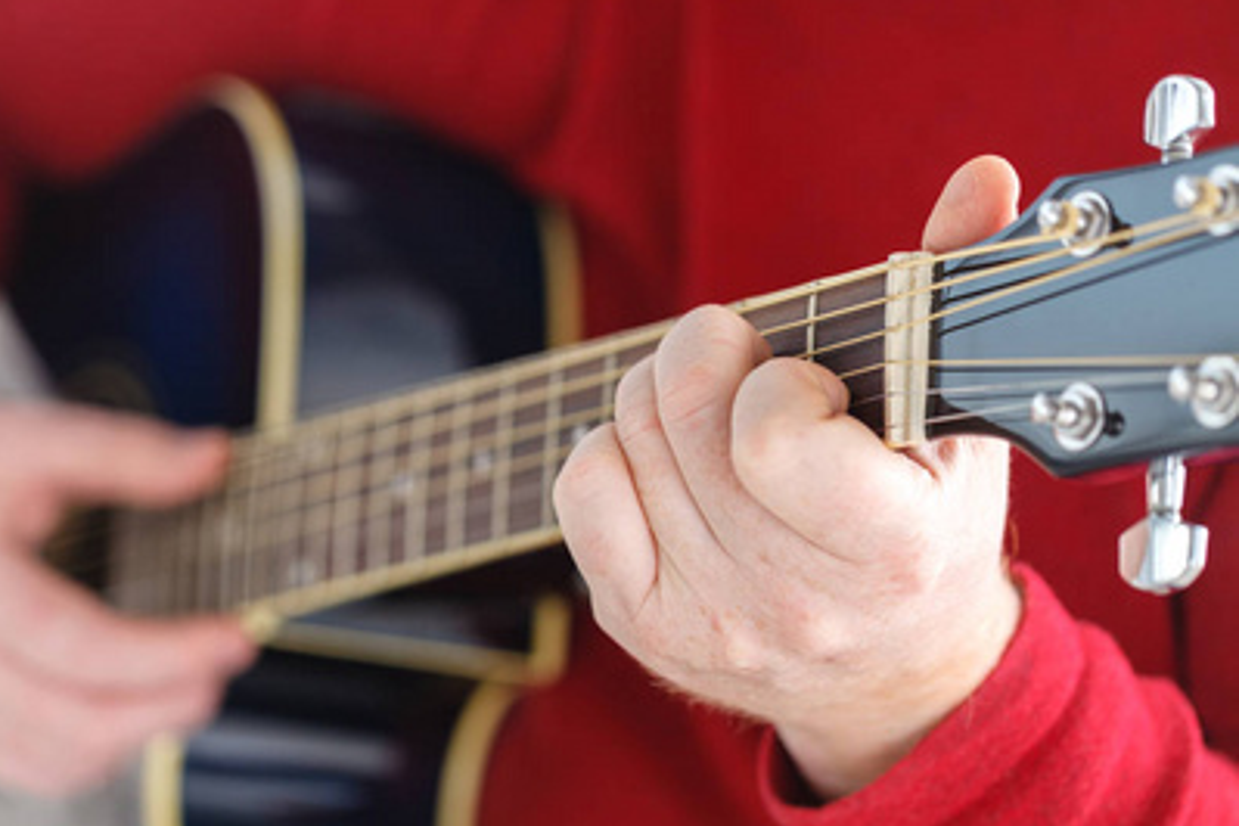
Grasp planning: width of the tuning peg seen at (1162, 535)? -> roughly 0.7 inches
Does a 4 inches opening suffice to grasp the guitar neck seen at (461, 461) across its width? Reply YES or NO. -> YES
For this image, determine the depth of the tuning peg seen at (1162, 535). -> Somewhere near 17.3 inches.
